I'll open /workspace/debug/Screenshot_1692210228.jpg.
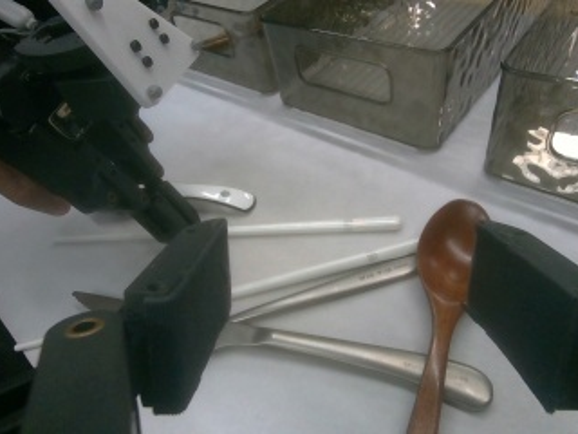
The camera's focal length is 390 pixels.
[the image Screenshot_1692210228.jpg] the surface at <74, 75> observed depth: 0.17 m.
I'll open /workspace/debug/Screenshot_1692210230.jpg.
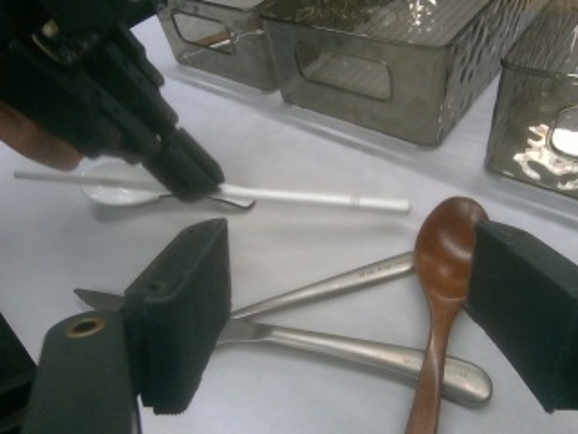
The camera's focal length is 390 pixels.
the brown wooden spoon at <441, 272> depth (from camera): 0.20 m.
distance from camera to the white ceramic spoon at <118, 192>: 0.30 m.
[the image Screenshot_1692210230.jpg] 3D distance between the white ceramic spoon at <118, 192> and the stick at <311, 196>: 0.15 m.
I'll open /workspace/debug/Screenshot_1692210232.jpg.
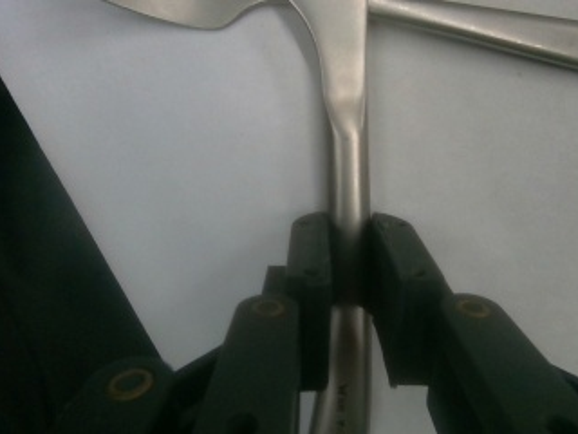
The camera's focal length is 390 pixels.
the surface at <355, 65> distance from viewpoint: 0.09 m.
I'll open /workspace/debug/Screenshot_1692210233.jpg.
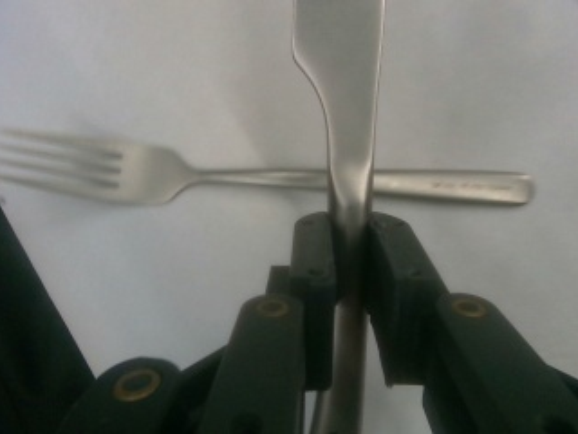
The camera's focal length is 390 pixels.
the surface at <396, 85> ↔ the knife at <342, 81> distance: 0.07 m.
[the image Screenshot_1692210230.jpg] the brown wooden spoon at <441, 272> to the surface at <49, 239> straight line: 0.27 m.
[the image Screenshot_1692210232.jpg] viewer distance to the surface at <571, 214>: 0.10 m.
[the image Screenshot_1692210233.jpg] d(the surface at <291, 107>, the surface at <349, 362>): 0.10 m.
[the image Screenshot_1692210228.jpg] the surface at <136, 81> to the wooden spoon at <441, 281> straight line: 0.17 m.
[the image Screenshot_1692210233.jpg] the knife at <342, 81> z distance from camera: 0.09 m.
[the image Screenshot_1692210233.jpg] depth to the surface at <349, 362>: 0.09 m.
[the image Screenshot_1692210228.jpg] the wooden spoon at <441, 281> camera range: 0.20 m.
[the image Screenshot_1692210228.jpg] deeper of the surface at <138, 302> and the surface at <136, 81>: The surface at <136, 81>.
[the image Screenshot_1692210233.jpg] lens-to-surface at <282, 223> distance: 0.15 m.
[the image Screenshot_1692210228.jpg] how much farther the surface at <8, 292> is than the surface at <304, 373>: 0.08 m.
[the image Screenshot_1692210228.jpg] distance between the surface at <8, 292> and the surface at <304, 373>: 0.21 m.
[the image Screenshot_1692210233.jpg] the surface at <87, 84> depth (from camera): 0.17 m.
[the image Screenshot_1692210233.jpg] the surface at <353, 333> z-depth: 0.09 m.
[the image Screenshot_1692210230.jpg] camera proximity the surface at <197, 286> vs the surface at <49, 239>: The surface at <197, 286>.
